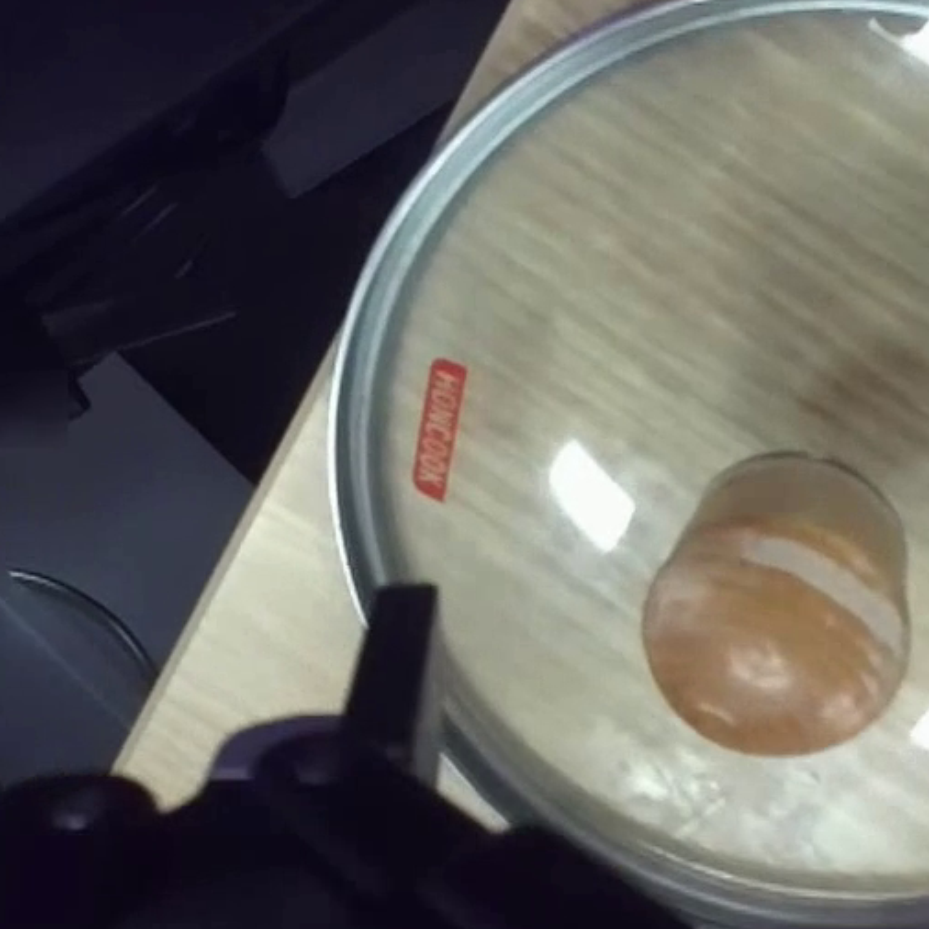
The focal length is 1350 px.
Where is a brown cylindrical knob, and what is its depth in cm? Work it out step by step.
Pixel: (779, 584)
Endpoints: (645, 604), (906, 604)
Apparent size = 906 - 645 = 261 px
Physical size: about 3.6 cm
Distance = focal length * physical size / apparent size = 1350 * 3.6 / 261 = 18.6 cm
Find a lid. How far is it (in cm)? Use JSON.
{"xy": [845, 223], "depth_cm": 22.9}
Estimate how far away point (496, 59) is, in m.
0.234
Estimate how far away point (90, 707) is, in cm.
85.6
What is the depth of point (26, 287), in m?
0.397
